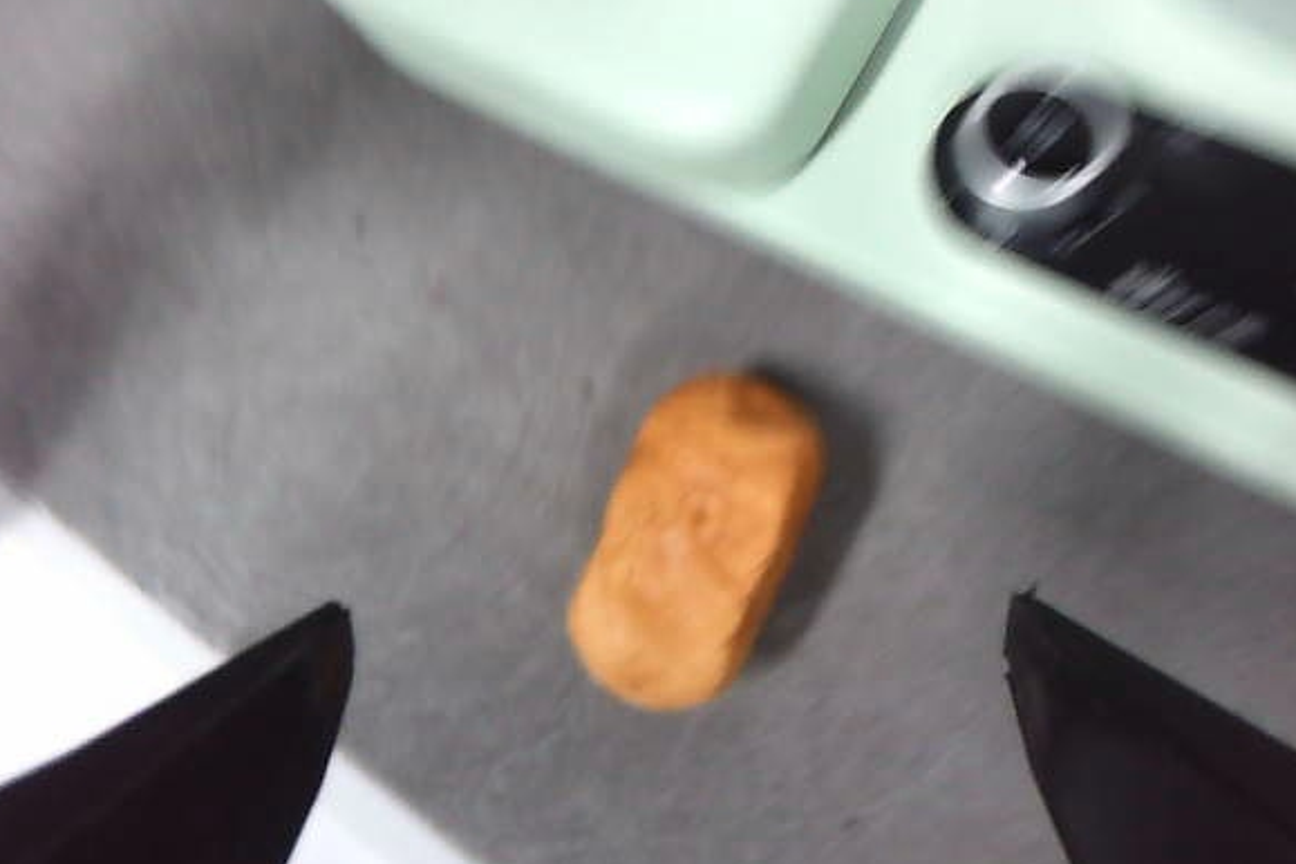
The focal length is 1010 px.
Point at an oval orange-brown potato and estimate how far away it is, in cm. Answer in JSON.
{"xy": [699, 540], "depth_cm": 25.6}
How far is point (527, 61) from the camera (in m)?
0.251
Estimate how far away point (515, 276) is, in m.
0.339
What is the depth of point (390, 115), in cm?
36.7
